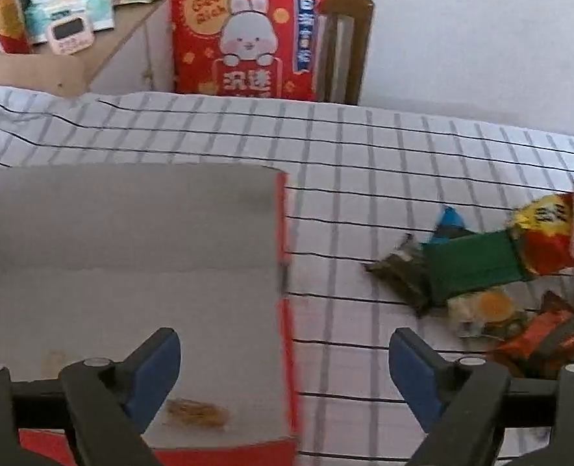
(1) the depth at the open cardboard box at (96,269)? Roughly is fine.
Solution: Around 41 centimeters.
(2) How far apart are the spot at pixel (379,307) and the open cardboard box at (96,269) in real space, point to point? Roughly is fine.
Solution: Around 25 centimeters.
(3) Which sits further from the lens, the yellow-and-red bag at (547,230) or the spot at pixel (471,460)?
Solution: The yellow-and-red bag at (547,230).
